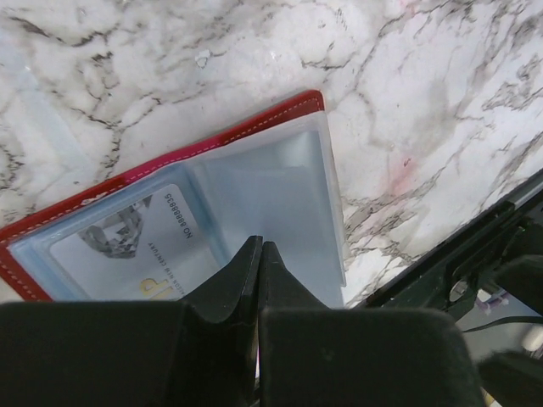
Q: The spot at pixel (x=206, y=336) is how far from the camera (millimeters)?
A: ~43 mm
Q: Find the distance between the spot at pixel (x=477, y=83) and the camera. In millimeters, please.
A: ~234 mm
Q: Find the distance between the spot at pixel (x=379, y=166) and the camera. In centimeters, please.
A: ~21.8 cm
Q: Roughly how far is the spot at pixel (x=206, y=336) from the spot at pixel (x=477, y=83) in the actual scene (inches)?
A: ~10.5 in
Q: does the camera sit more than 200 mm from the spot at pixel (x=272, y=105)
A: Nope
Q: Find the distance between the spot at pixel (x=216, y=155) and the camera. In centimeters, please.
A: ~14.7 cm
